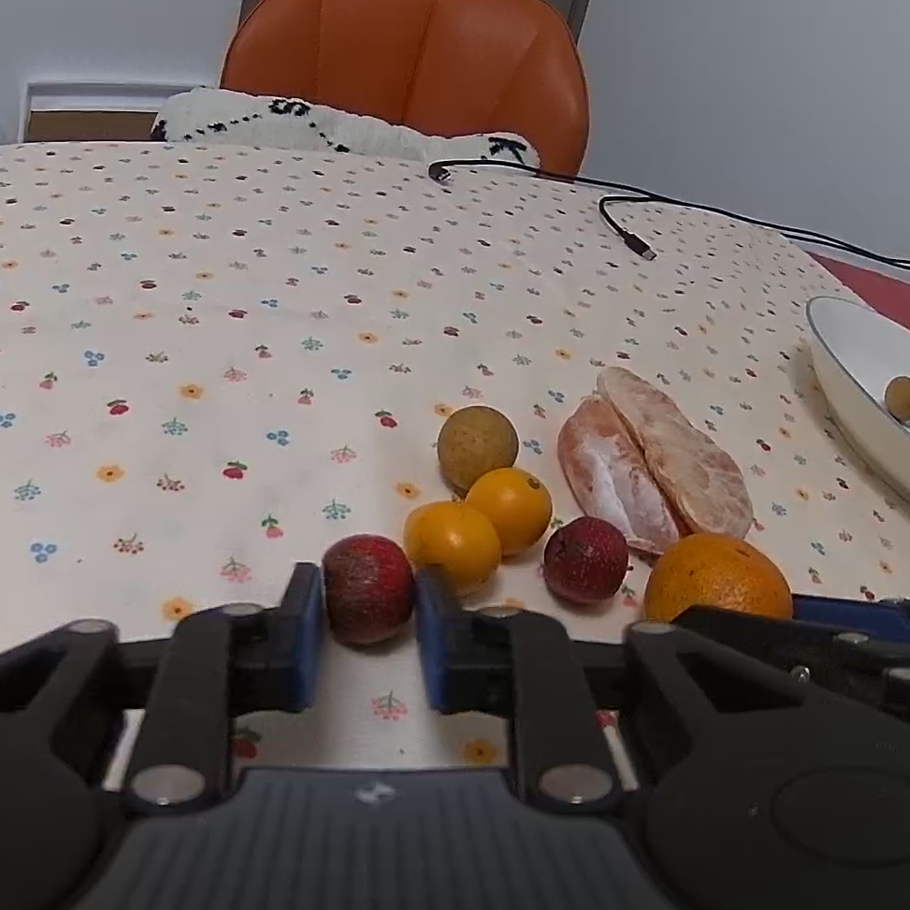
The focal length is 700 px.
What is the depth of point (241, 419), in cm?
22.3
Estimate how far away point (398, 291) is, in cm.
32.1
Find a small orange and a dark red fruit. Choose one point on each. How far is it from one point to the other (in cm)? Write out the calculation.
Small orange: pixel (453, 545), depth ~ 17.4 cm
Dark red fruit: pixel (368, 589), depth ~ 15.5 cm
Offset across the image ~ 2.2 cm
Depth offset = 17.4 - 15.5 = 1.9 cm
Total distance = sqrt(offset across the image**2 + depth offset**2) = sqrt(2.2**2 + 1.9**2) = 2.9 cm
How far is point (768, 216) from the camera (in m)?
1.13
